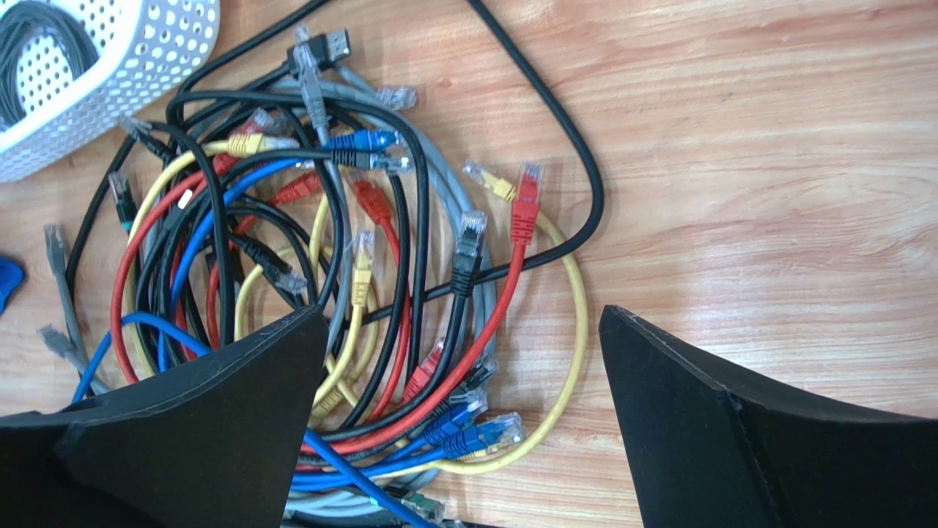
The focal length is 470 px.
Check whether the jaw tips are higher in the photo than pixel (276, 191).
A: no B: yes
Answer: A
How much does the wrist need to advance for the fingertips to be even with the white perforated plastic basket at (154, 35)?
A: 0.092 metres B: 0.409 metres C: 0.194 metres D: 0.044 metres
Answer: C
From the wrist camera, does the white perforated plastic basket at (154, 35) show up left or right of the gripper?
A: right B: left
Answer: B
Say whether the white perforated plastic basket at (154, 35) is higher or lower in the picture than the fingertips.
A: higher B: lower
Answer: A
